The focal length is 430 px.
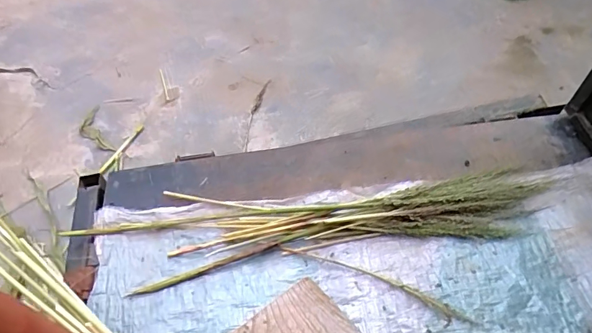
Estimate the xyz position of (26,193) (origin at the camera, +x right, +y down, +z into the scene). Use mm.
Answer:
(-879, 88, 1417)

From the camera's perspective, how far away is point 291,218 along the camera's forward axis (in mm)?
740

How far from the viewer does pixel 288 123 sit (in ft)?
5.444

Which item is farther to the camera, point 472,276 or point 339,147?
point 339,147

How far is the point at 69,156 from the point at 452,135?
1319 millimetres

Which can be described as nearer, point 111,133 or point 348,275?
point 348,275

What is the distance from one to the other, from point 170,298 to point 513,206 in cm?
59.6

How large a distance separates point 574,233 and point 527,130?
0.227m

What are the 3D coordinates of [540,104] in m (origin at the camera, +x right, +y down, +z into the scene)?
(0.530, -0.134, 0.938)

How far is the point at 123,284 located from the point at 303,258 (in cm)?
28.5

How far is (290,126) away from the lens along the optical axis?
1.662 meters

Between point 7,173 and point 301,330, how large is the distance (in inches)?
53.43

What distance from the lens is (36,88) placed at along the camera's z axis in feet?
5.735

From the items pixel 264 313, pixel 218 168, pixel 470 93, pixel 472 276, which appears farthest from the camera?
pixel 470 93

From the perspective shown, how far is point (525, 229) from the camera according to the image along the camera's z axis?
0.740m

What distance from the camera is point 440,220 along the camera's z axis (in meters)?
0.722

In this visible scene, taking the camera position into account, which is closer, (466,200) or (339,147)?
(466,200)

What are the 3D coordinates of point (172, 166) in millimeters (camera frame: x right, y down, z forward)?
(-231, 1, 812)

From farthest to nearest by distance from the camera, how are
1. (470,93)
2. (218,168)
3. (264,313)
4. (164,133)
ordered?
(470,93) > (164,133) > (218,168) > (264,313)

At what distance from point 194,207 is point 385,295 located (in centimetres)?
35.6

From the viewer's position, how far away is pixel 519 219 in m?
0.748

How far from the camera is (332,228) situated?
0.720 m

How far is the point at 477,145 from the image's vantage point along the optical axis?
840 mm
